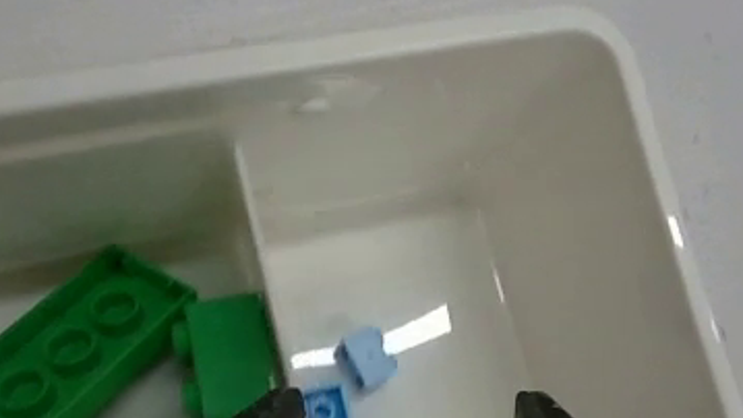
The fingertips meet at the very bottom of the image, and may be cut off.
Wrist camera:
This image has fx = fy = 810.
Q1. What is the projected distance from the fingertips to the green brick at (25, 394) along the approach direction? No need to be exact.
A1. 0.03 meters

Q2. Determine the left-right offset of the green brick at (25, 394) from the fingertips. No need to be exact.
A2. 0.10 meters to the left

